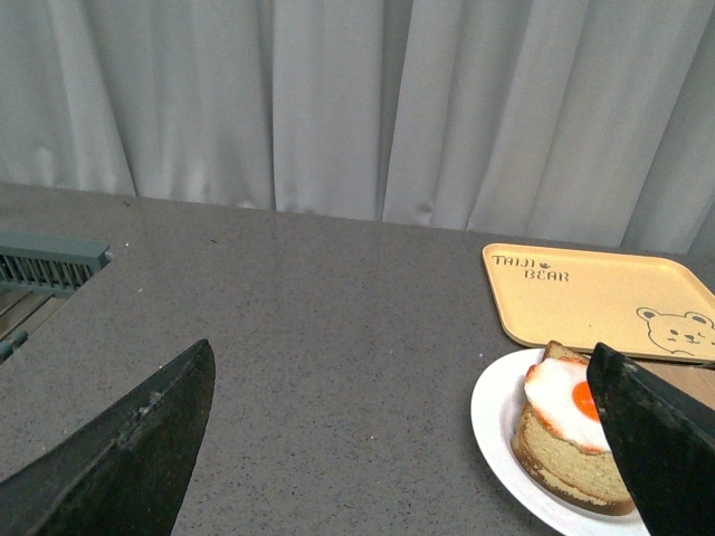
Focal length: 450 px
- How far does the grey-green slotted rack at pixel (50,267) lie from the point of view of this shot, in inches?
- Its depth is about 25.6 inches.
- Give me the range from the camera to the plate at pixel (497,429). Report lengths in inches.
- I'd say 15.4 inches.
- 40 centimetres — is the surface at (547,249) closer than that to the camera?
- no
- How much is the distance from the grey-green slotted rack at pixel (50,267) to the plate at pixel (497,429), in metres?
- 0.646 metres or so.
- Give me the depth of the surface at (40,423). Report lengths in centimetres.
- It's roughly 39.5 centimetres from the lens.
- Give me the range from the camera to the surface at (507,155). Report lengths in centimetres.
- The surface at (507,155) sits about 65.0 centimetres away.
